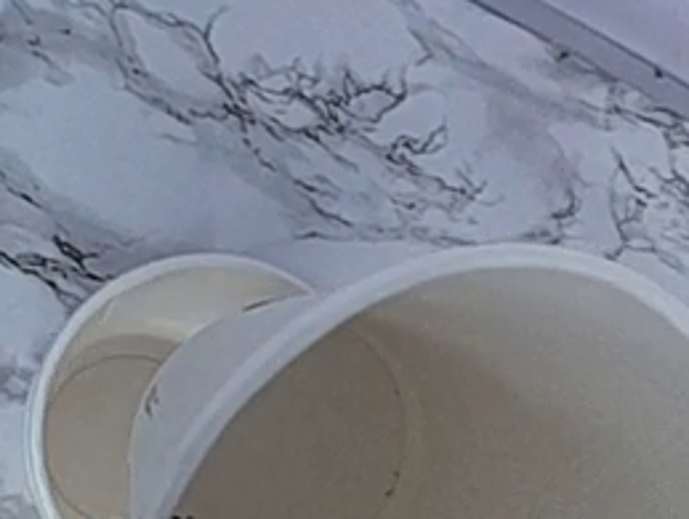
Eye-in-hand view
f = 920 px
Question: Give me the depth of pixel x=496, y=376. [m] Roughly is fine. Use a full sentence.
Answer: The distance between the lens and pixel x=496, y=376 is 0.16m.

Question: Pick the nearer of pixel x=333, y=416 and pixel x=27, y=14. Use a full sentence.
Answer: From the camera's viewpoint, the closer of pixel x=333, y=416 and pixel x=27, y=14 is pixel x=333, y=416.

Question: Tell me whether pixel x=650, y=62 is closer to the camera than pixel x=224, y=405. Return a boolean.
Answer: False

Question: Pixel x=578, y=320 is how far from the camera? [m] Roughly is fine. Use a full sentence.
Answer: Pixel x=578, y=320 appears at a camera distance of 0.12m.

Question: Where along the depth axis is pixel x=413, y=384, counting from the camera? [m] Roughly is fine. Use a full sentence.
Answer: In camera coordinates, pixel x=413, y=384 has a depth of 0.19m.

